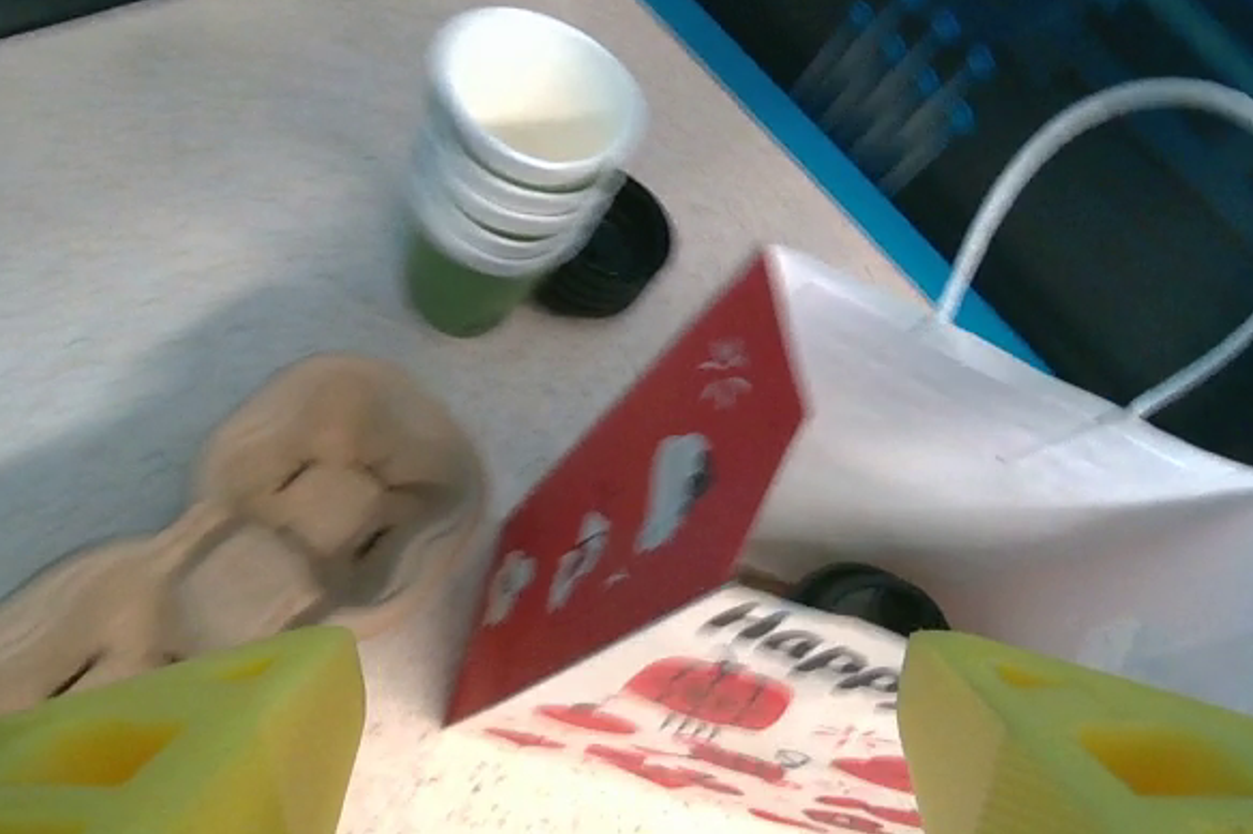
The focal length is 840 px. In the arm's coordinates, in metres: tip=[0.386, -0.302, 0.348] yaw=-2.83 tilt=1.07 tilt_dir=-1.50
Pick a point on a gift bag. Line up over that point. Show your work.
Gift bag: at (1069, 532)
Going straight down, the gripper lands at: (327, 811)
Gap right in the image ≈ 0.250 m
Gap up in the image ≈ 0.098 m
Image right, in the arm's axes = (cos(yaw), sin(yaw)) = (cos(-2.83), sin(-2.83)) = (-0.952, -0.307)
Image up, in the arm's axes = (-sin(yaw), cos(yaw)) = (0.307, -0.952)
Move = gap right · image right + gap up · image up = 0.250 · (-0.952, -0.307) + 0.098 · (0.307, -0.952) = (-0.208, -0.170) m
New position = tip + move = (0.386, -0.302) + (-0.208, -0.170) = (0.178, -0.472) m
Length of the move = √((-0.208)² + (-0.170)²) = 0.269 m
Lined up before moving (within 0.02 m)? 0.269 ≥ 0.02, so no
